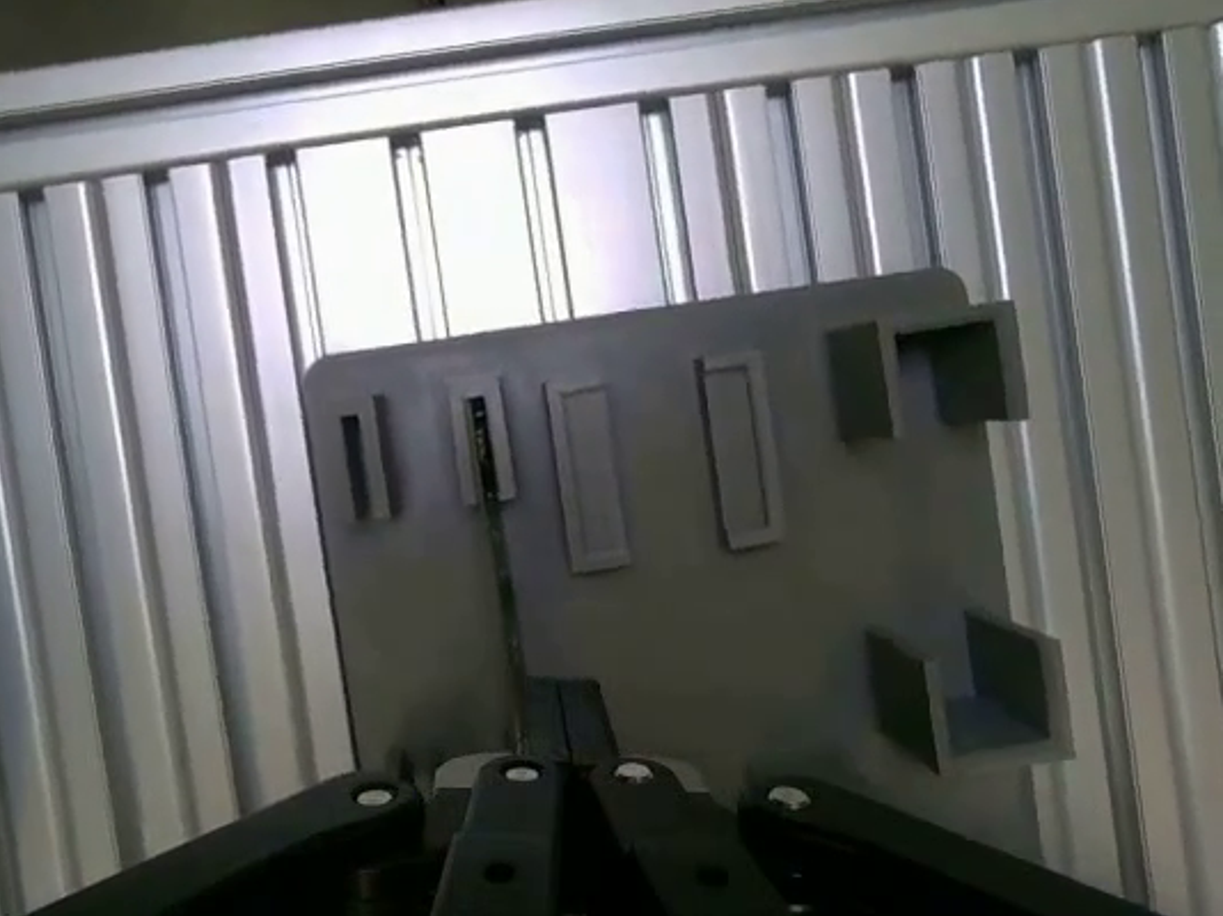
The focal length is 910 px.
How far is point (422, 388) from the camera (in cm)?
27.6
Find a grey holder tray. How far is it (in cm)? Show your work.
Pixel: (752, 532)
Edge pixels: (342, 648), (1003, 560)
Apparent size = √((1003 − 342)² + (648 − 560)²) = 667 px
Real size ≈ 20.7 cm
Depth = focal length × real size / apparent size = 910 × 20.7 / 667 = 28.2 cm
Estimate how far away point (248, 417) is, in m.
0.285
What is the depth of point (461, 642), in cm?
27.8
